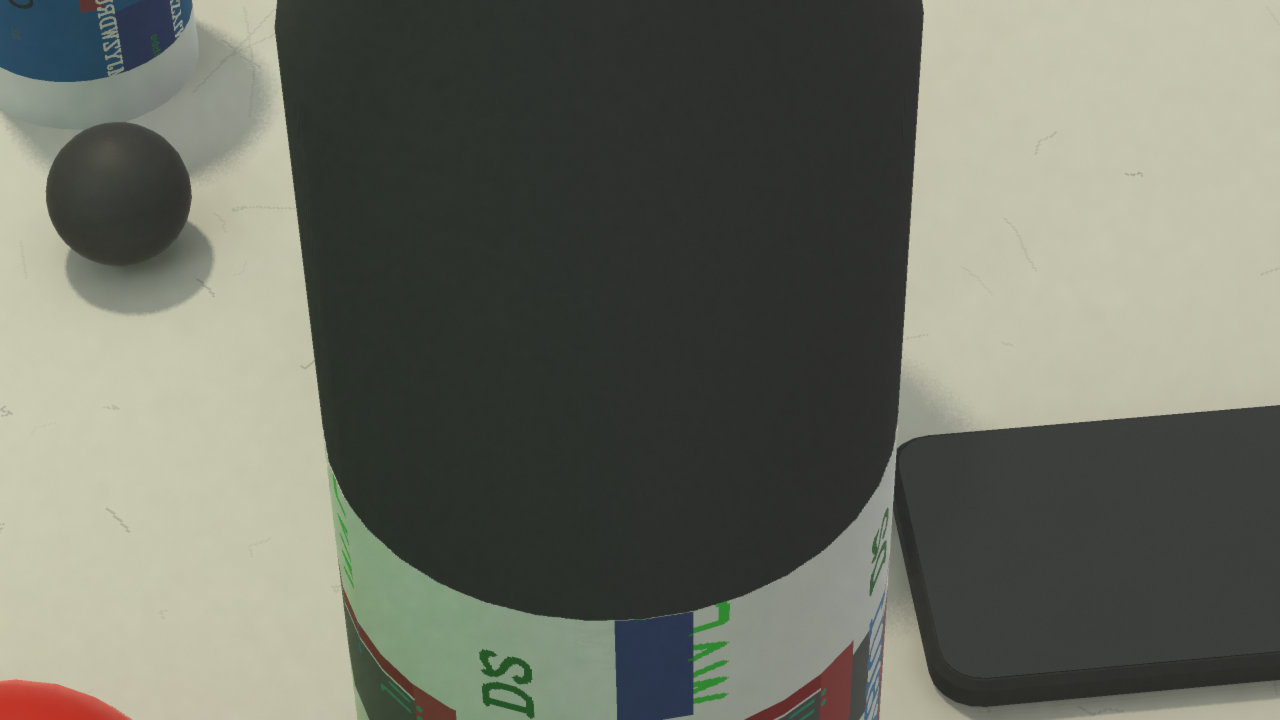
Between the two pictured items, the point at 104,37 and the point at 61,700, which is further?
the point at 104,37

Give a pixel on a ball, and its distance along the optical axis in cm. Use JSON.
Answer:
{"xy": [118, 194], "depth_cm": 71.1}

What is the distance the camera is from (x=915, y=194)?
749mm

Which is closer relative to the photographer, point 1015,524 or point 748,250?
point 748,250

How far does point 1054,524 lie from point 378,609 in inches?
8.80

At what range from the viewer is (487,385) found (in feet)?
1.390

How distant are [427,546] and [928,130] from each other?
0.336 metres

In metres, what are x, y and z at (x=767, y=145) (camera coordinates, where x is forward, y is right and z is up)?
(0.401, 0.016, 0.027)

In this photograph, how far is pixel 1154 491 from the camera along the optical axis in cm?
66.9

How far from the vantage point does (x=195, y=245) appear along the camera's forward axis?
73.9 centimetres

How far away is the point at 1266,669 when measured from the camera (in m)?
0.638

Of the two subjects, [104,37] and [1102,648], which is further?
[104,37]

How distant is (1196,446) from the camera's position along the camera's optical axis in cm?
67.8

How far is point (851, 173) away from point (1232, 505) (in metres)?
0.276

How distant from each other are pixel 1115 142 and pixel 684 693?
1.081 ft

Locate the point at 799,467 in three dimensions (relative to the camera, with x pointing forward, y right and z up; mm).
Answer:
(445, 22, -15)

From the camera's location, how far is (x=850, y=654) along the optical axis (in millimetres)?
489

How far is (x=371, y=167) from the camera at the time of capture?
1.335 ft
